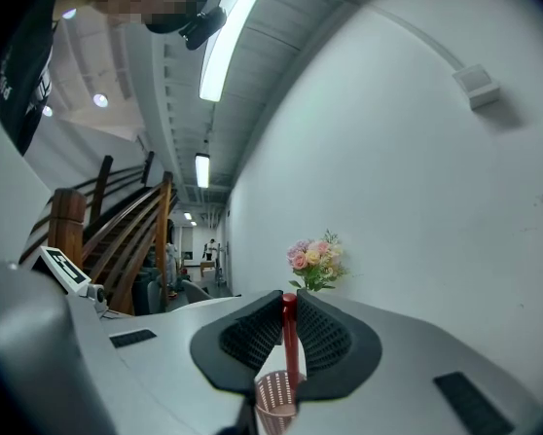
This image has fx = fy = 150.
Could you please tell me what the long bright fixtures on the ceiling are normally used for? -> They are normally used to light up the room.
What's the distance from my viewpoint to the marker near (290, 341) in centimeters? -> Its depth is about 10.1 cm.
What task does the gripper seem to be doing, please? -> It seems to be holding a red, stick-like object over a holder with holes in it, either putting it in or taking it out.
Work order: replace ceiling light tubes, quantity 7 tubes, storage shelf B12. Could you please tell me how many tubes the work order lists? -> The work order lists 7 tubes.
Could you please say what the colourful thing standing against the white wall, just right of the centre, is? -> A bouquet of flowers.
